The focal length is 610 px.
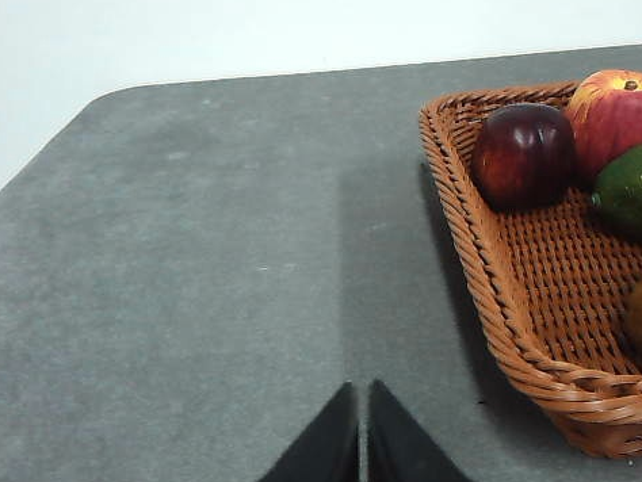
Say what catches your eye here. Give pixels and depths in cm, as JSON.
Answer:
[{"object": "dark red fruit", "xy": [523, 155], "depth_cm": 34.8}, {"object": "red-yellow fruit", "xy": [625, 117], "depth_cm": 34.7}]

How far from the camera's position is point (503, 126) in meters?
0.357

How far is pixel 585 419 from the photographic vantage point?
0.192 m

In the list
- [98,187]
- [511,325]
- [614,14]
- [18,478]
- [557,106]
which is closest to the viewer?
[511,325]

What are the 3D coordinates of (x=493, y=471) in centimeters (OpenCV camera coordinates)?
(6.8, 9.1, 23.6)

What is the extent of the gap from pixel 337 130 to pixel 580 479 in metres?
0.385

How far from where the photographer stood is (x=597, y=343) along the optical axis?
274mm

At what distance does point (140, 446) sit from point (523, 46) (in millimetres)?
601

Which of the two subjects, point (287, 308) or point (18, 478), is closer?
point (18, 478)

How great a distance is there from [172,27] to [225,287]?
0.420m

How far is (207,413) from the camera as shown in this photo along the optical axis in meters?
0.279

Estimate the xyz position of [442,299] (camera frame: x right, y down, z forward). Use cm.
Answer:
(6.6, 3.2, 32.9)

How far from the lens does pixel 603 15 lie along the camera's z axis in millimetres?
667

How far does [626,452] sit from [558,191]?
0.589ft

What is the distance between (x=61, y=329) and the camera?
344mm

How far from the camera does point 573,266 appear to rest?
324mm

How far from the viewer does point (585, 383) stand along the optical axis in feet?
0.638

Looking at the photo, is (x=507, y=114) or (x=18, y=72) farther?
(x=18, y=72)
